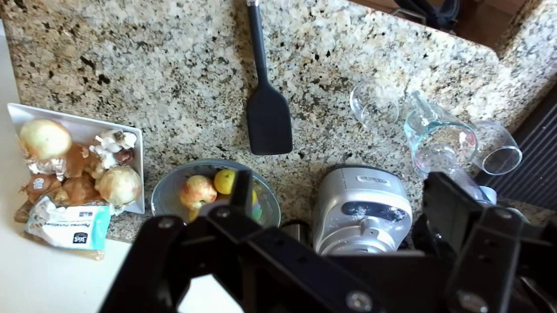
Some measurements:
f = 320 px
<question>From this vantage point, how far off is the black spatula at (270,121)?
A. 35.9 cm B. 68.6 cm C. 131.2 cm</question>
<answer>B. 68.6 cm</answer>
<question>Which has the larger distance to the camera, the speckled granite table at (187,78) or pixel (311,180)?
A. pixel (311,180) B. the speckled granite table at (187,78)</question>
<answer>A. pixel (311,180)</answer>
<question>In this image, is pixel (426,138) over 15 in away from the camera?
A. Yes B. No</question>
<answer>A. Yes</answer>
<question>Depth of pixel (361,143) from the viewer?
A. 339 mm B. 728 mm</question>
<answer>B. 728 mm</answer>
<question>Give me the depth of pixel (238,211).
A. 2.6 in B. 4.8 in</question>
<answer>B. 4.8 in</answer>
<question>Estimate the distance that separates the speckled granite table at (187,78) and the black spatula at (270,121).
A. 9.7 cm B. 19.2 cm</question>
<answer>B. 19.2 cm</answer>
